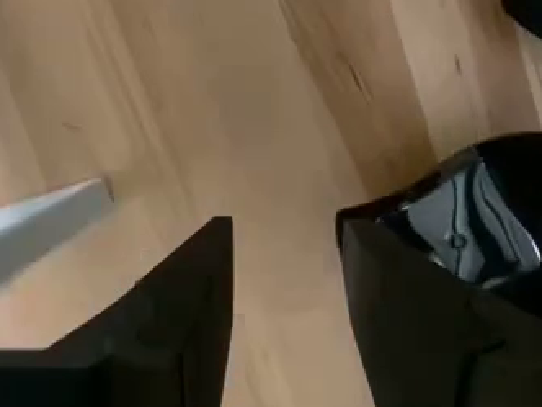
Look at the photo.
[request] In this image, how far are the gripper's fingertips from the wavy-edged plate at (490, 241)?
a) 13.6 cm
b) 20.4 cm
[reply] a)
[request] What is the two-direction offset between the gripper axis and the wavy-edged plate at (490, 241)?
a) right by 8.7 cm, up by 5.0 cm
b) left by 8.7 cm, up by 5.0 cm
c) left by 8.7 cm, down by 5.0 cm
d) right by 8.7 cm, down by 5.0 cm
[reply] d)
